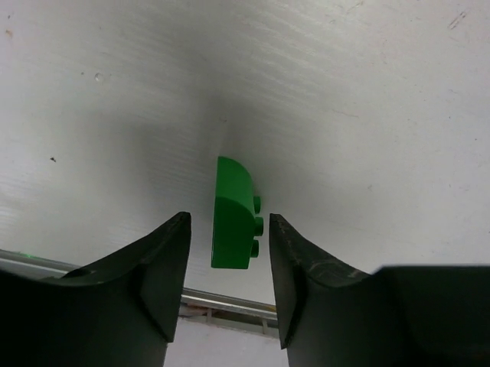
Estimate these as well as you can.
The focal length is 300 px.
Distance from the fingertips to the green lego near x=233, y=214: 1.8 centimetres.
